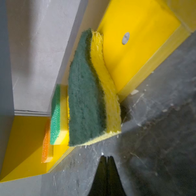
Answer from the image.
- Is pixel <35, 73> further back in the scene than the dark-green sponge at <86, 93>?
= Yep.
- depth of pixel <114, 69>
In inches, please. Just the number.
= 4.1
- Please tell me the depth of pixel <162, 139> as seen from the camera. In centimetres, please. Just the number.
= 6.8
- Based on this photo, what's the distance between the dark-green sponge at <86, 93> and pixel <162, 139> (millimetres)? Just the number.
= 70
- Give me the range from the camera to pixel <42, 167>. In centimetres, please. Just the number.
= 40.1
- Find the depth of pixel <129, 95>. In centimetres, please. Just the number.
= 9.9
